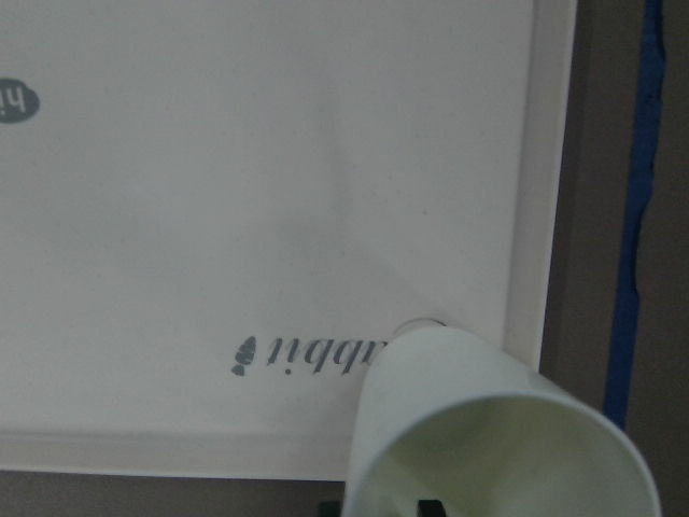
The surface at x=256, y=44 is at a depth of 18.1 centimeters.
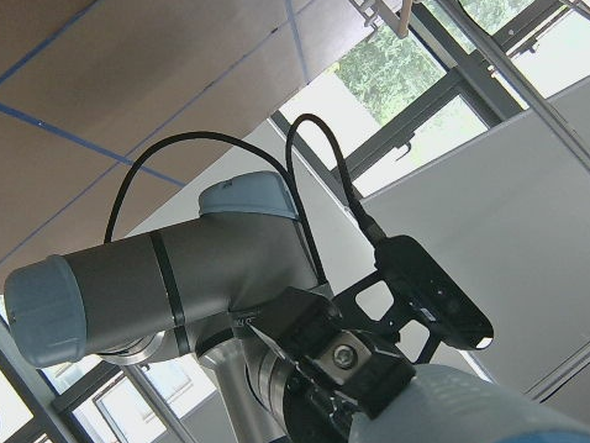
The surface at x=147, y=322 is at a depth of 46.1 centimeters.
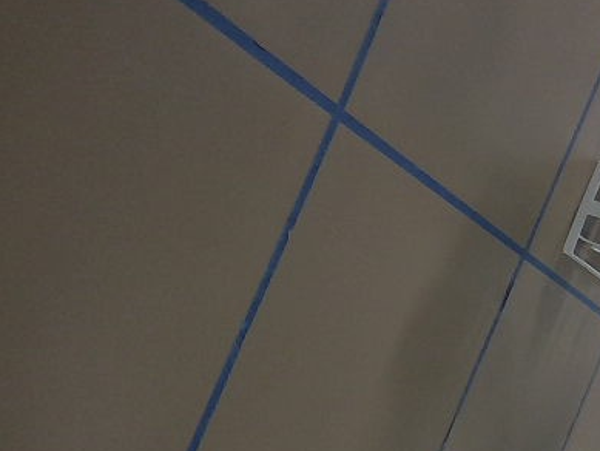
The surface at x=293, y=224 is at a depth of 57.5 centimeters.
